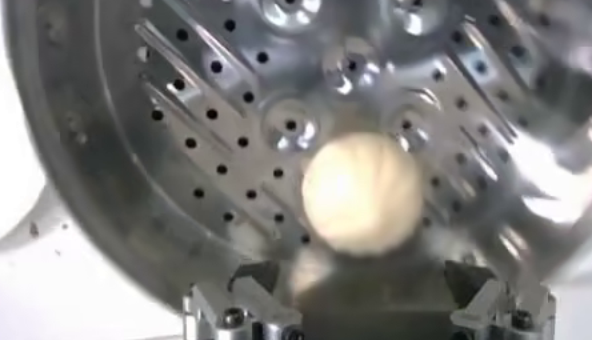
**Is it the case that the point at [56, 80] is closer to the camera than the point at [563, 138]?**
yes

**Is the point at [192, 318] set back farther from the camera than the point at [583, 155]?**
no

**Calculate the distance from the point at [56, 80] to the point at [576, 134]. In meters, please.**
roughly 0.270 m

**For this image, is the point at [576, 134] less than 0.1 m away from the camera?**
no

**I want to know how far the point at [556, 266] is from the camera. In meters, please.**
roughly 0.245 m

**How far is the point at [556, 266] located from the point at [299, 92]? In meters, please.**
roughly 0.186 m

